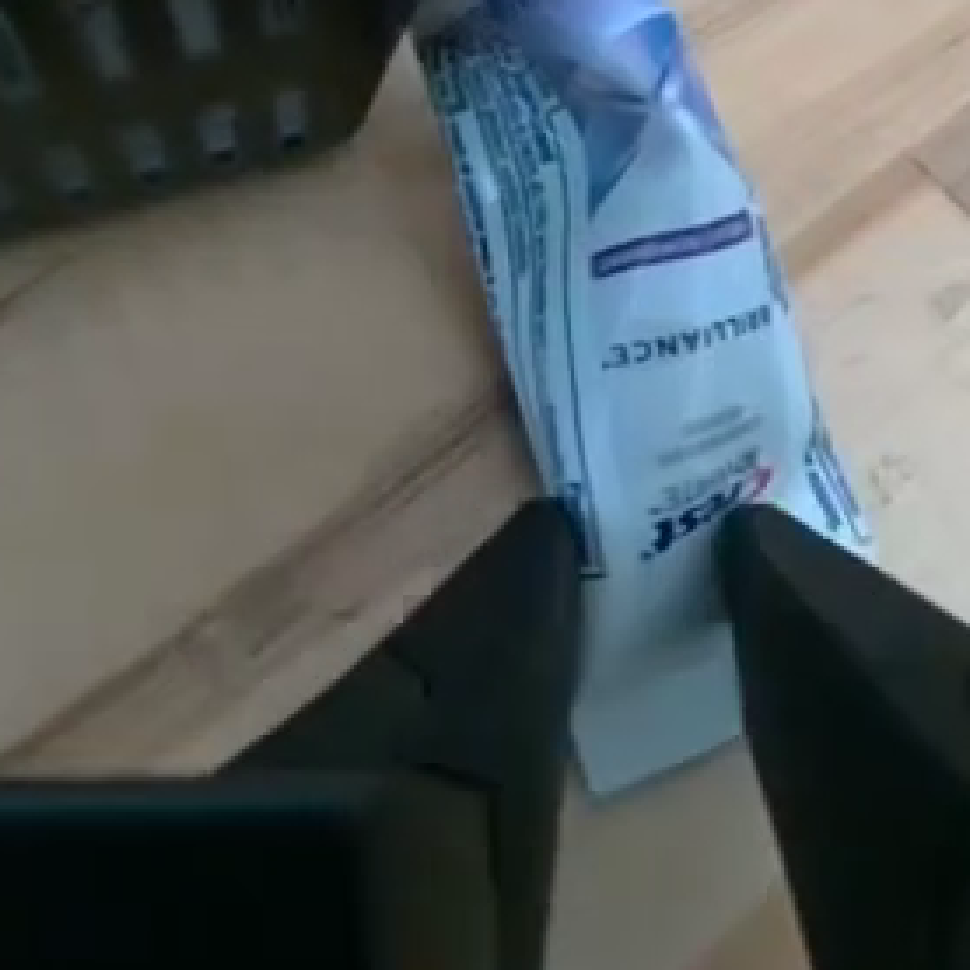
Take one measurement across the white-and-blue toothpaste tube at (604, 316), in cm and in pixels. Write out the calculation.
Real span: about 2.6 cm
Edge pixels: (498, 340), (778, 278)
Apparent span = sqrt((778 - 498)^2 + (340 - 278)^2) = 287 px
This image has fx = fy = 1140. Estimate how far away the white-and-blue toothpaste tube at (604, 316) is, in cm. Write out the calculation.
Distance from the camera = focal length * real span / apparent span = 1140 * 2.6 / 287 = 10.3 cm
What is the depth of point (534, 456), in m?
0.106
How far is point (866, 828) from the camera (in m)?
0.071
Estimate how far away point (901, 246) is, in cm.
12.3
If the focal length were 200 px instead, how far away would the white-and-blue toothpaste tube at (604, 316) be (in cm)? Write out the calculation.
Distance from the camera = focal length * real span / apparent span = 200 * 2.6 / 287 = 1.8 cm
